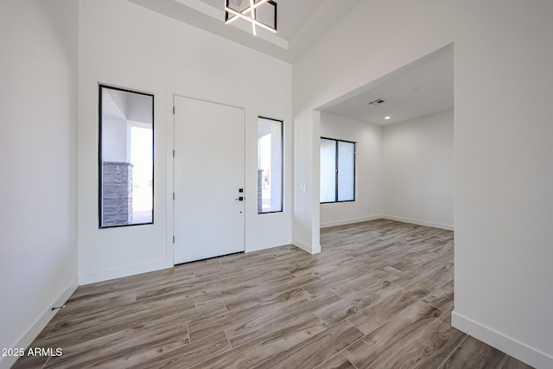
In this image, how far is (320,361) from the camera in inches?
53.1

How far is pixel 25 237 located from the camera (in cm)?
148

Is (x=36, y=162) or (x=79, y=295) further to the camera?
(x=79, y=295)

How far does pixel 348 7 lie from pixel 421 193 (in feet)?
16.7

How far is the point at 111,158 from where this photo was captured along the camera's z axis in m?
2.51

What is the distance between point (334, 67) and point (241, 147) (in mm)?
1870

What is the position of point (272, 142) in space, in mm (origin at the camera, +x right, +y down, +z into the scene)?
(-75, -814, 3727)

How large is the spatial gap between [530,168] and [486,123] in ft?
1.37

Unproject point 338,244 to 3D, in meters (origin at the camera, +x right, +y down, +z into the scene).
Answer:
(1.24, 1.20, 3.90)

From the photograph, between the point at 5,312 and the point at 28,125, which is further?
the point at 28,125

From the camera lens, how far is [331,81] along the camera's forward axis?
9.57ft

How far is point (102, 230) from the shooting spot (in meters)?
2.41

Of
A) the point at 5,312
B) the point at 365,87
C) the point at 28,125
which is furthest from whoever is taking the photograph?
the point at 365,87

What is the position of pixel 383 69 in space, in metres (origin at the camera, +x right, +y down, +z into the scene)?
(1.19, -1.28, 2.16)

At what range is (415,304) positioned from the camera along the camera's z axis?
6.53 ft

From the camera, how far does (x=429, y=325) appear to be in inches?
67.2

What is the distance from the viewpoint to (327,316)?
1.81 meters

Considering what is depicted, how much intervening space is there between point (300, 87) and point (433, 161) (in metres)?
4.38

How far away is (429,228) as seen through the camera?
5141 millimetres

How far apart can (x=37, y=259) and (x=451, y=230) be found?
7197mm

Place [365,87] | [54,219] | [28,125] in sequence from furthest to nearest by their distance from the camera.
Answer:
[365,87] → [54,219] → [28,125]

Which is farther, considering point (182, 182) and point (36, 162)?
point (182, 182)

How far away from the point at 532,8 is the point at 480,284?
6.50ft
